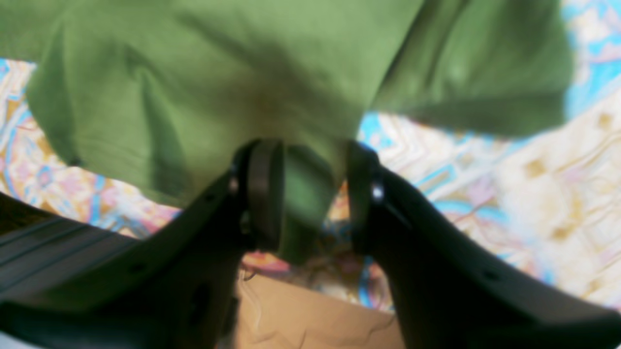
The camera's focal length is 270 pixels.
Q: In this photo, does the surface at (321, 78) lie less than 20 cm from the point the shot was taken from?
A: yep
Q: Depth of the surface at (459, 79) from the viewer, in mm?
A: 111
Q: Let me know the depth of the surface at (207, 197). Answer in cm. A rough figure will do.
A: 8
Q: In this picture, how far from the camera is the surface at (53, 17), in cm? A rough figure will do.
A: 13
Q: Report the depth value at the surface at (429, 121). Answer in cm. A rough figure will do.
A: 12
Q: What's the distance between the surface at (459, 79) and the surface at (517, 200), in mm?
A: 62
